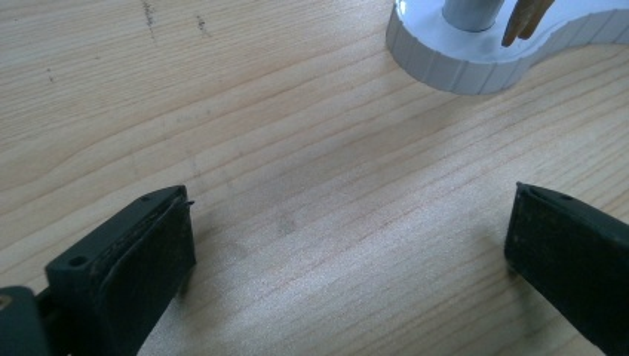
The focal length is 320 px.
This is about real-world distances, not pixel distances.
Input: Work out how far the spot at pixel 112,117 is from the spot at pixel 425,165.
Output: 0.113 m
Input: What is the distance between the spot at pixel 463,95 and the spot at pixel 144,198, measured point to point?
Output: 0.112 m
Input: how much further is the spot at pixel 129,70 than the spot at pixel 425,165 from the cam
Output: 0.020 m
Input: Does the spot at pixel 112,117 fall at a range of less than 0.08 m from the camera? (Y/N)
Output: N
Input: Give me the range from the camera to the spot at pixel 386,251.
Output: 0.095 m
Input: Please compute the straight-line distance between the spot at pixel 386,251 and the spot at pixel 129,70.
Output: 0.119 m
Input: In this picture, how far from the camera is the spot at pixel 463,95?
Output: 0.121 m
